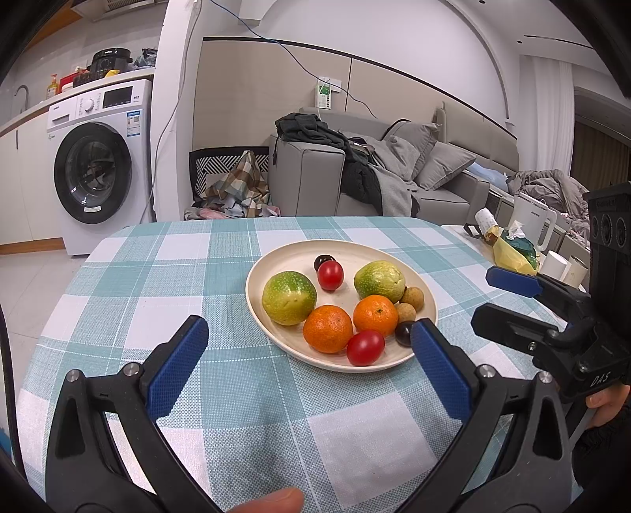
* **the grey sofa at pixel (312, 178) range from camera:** 0.919 m.
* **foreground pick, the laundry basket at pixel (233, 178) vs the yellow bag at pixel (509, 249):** The yellow bag.
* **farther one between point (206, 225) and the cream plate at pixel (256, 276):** Point (206, 225).
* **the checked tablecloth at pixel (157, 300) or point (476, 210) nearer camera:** The checked tablecloth at pixel (157, 300).
